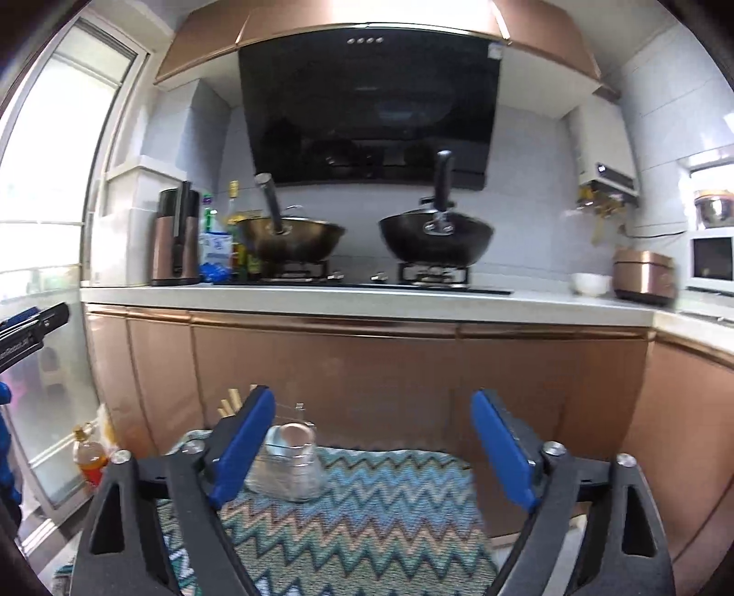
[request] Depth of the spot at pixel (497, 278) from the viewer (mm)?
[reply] 1040 mm
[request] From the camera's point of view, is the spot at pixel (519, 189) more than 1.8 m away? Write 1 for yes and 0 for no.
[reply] 0
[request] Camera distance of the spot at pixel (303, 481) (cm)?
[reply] 37.7 cm
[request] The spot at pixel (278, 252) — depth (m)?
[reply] 0.727 m
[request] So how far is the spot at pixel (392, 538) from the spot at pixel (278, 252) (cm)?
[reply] 70.3 cm
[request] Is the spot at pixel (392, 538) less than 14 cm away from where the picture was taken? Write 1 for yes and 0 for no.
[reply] 0
